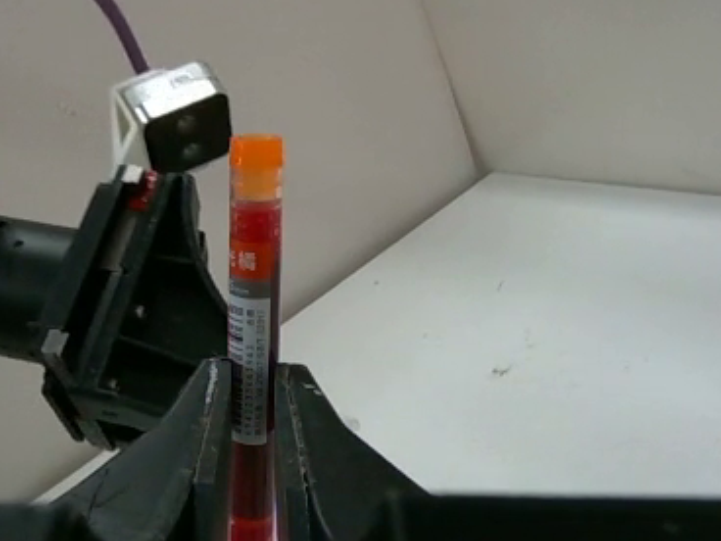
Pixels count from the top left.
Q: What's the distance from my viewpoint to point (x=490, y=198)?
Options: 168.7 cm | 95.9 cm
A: 95.9 cm
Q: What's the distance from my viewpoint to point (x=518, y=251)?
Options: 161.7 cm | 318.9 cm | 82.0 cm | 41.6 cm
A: 82.0 cm
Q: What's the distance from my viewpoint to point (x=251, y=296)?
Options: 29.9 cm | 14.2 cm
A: 14.2 cm
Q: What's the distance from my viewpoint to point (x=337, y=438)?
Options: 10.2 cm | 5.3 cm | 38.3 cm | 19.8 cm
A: 10.2 cm
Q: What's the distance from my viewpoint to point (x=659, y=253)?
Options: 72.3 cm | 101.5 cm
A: 72.3 cm
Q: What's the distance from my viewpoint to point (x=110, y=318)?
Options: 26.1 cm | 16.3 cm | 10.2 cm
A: 26.1 cm
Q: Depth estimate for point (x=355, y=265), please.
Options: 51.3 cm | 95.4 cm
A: 95.4 cm
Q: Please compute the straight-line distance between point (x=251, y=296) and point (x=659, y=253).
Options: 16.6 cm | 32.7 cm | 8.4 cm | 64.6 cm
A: 64.6 cm
